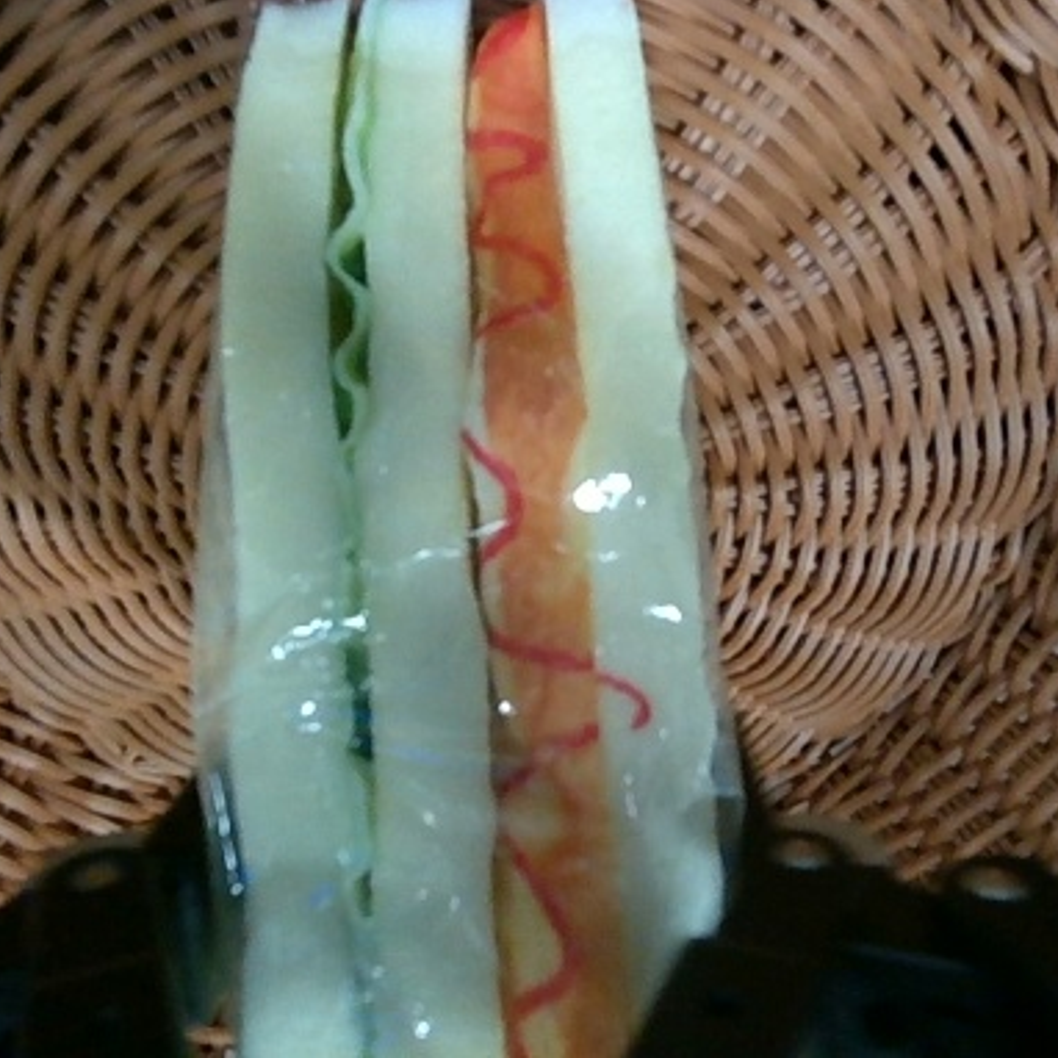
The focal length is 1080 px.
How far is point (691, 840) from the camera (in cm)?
11.4
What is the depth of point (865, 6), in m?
0.150
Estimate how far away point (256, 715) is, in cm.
11.2
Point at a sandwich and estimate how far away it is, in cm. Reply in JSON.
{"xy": [463, 738], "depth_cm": 11.2}
